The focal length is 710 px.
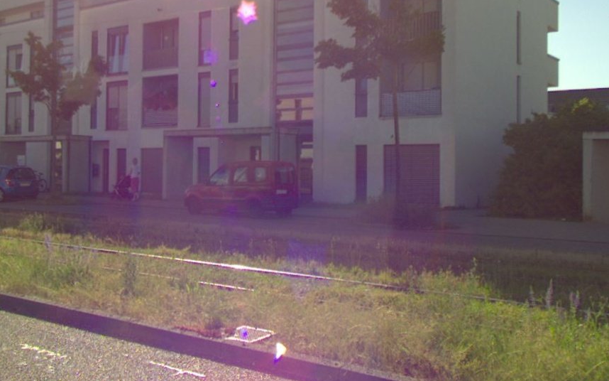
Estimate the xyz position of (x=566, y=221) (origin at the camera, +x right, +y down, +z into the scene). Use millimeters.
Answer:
(7521, 828, 21812)

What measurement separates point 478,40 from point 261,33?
8.99 meters

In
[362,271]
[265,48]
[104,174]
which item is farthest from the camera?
[104,174]

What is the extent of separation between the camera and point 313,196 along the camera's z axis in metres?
29.3

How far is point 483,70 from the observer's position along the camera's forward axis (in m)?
28.7

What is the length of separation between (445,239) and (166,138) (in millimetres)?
16159

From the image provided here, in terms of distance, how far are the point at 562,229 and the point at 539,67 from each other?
17758 millimetres

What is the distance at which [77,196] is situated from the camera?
33.3m

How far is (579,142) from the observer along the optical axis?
78.3 ft

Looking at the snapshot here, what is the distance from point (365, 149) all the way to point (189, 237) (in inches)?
560

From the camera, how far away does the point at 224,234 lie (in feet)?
52.0

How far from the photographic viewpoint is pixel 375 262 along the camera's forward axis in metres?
11.9

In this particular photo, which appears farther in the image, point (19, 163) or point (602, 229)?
point (19, 163)

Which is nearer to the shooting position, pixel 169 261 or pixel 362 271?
pixel 362 271

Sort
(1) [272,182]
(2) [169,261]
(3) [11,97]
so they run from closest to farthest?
(2) [169,261] → (1) [272,182] → (3) [11,97]

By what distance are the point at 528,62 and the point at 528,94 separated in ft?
4.62

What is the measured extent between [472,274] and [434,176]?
16717mm

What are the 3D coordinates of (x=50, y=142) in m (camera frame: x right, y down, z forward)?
(-12.62, -2.28, 33.95)

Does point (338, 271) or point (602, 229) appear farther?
point (602, 229)

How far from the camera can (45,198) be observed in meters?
32.7

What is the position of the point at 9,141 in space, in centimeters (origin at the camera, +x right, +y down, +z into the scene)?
(-1555, -251, 3580)

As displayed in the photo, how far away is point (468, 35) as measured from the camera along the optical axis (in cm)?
2724

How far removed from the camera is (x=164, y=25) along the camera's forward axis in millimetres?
34611
